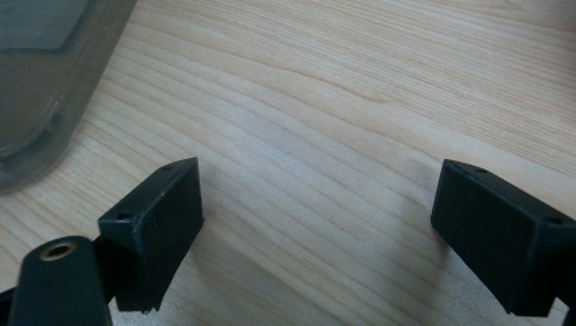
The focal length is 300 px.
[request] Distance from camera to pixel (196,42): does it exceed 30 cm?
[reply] no
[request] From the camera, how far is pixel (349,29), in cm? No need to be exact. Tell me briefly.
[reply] Seen from the camera, pixel (349,29) lies at a depth of 15 cm.
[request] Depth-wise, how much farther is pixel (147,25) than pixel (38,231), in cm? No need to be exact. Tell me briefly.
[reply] The depth of pixel (147,25) exceeds that of pixel (38,231) by 5 cm.
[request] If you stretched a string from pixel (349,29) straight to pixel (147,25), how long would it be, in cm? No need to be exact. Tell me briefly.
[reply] In the real scene, pixel (349,29) and pixel (147,25) are separated by 10 cm, point to point.
